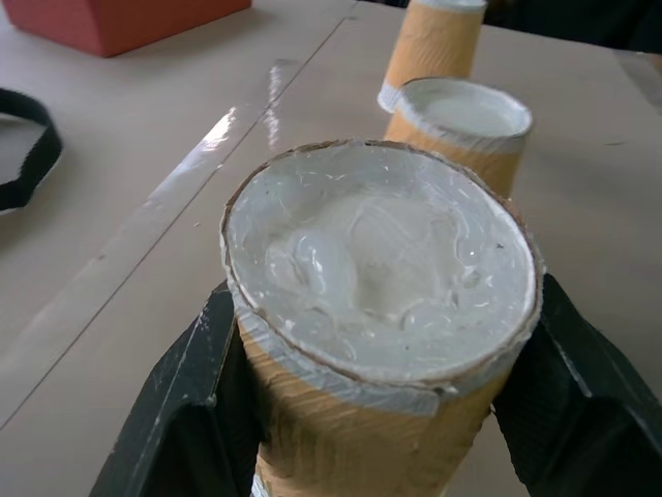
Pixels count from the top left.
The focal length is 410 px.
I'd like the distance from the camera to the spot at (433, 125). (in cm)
about 14.8 centimetres
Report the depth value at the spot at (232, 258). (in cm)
about 6.3 centimetres
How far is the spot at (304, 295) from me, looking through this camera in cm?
about 6.2 centimetres
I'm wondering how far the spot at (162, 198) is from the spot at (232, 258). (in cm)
about 18.5 centimetres
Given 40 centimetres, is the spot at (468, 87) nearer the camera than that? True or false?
true
